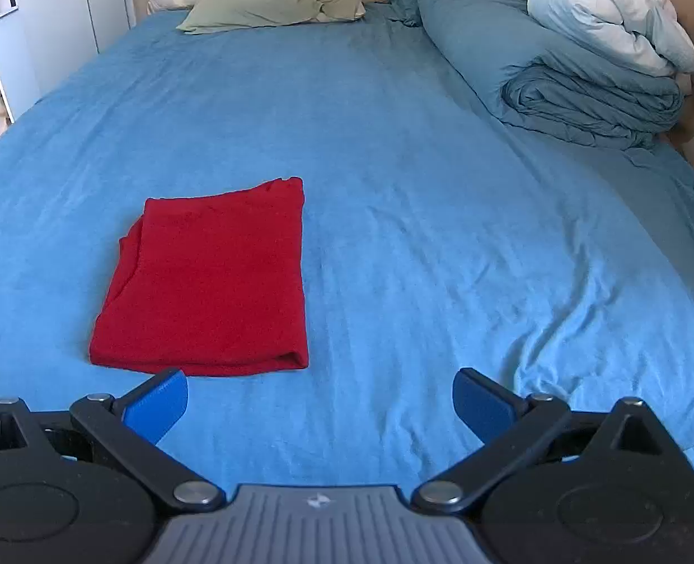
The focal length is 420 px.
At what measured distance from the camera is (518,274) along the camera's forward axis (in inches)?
19.08

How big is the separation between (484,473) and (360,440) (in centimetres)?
30.1

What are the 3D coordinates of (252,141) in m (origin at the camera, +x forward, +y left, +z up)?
(0.668, 0.160, 0.240)

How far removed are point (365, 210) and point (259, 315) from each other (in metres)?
0.22

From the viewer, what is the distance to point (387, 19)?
4.196 ft

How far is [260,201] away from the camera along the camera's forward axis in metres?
0.53

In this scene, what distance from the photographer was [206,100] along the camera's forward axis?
0.80 meters

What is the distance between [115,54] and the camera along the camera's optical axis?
41.83 inches

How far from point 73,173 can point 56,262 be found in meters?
0.24

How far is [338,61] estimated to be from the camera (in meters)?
0.96

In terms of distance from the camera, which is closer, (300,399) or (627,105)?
(300,399)

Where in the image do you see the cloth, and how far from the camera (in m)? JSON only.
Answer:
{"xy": [211, 281], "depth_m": 0.445}

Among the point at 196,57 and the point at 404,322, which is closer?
the point at 404,322

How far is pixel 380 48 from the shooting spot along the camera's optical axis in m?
1.04

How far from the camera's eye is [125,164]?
2.038 feet

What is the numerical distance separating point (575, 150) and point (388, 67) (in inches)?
19.45

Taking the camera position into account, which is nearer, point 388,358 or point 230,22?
point 388,358

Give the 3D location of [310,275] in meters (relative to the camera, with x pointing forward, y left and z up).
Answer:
(0.469, 0.041, 0.008)
